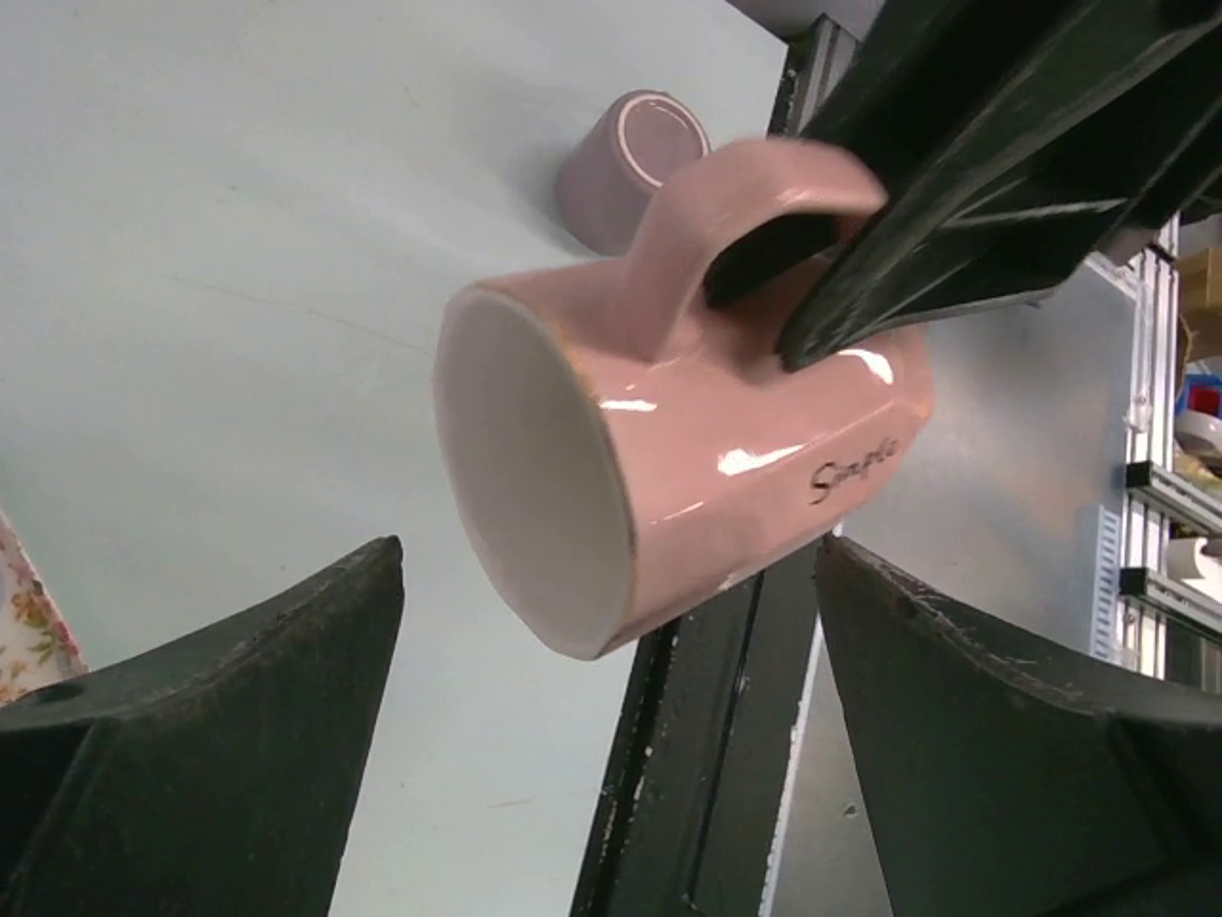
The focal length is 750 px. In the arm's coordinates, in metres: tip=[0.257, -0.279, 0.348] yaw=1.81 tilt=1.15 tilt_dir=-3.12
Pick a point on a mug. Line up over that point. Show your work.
Mug: pixel (631, 459)
Going straight down, the gripper lands at: (608, 552)
Error right in the picture ≈ -0.006 m (measured parallel to the ground, though from here the point appears right of the landing spot)
Error up in the picture ≈ 0.014 m
Picture right, in the arm's axes = (cos(yaw), sin(yaw)) = (cos(1.81), sin(1.81)) = (-0.237, 0.972)
Picture up, in the arm's axes = (-sin(yaw), cos(yaw)) = (-0.972, -0.237)
Move = error right * picture right + error up * picture up = -0.006 * (-0.237, 0.972) + 0.014 * (-0.972, -0.237) = (-0.012, -0.009) m
Goal = tip + move = (0.257, -0.279) + (-0.012, -0.009) = (0.245, -0.288) m
Distance to move = sqrt((-0.012)^2 + (-0.009)^2) = 0.015 m
Lined up to begin with (within 0.02 m)? 0.015 < 0.02, so yes
